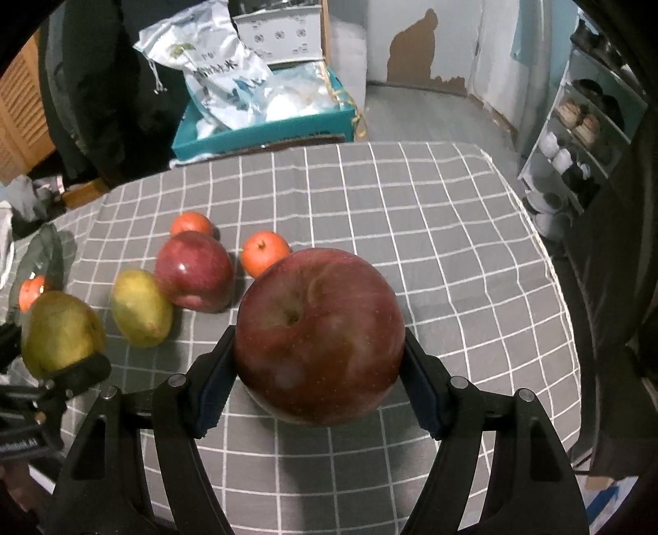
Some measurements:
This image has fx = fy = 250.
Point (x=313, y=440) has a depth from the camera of 6.2 inches.
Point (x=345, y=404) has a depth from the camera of 3.2 inches.
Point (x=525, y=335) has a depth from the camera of 6.6 inches.
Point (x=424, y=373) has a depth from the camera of 3.1 inches.
